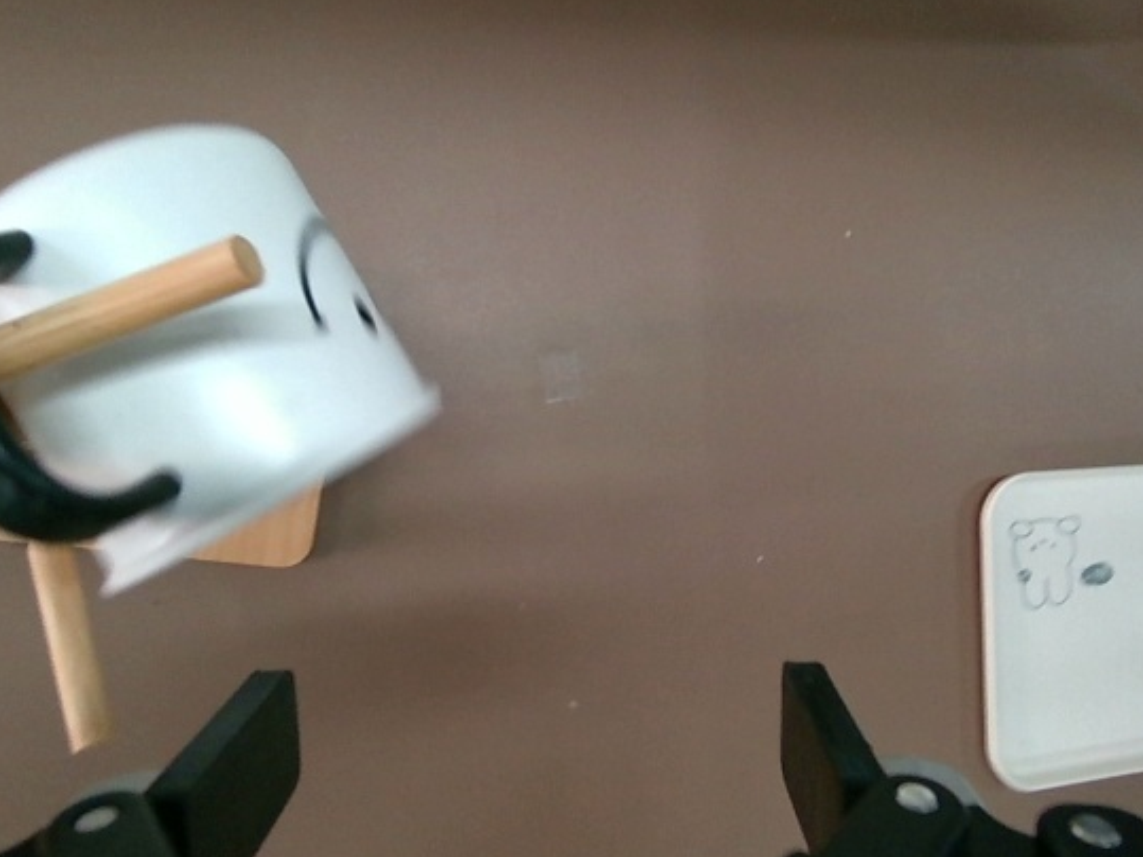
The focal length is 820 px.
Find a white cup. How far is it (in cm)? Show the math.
Location: (266, 391)
Opposite edges: (80, 154), (277, 502)
Apparent size = sqrt((277 - 80)^2 + (502 - 154)^2) = 400 px
Real size ≈ 8.6 cm
Depth = focal length * real size / apparent size = 820 * 8.6 / 400 = 17.6 cm
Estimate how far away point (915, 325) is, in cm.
55.9
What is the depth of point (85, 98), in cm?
43.3
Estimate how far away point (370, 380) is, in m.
0.198
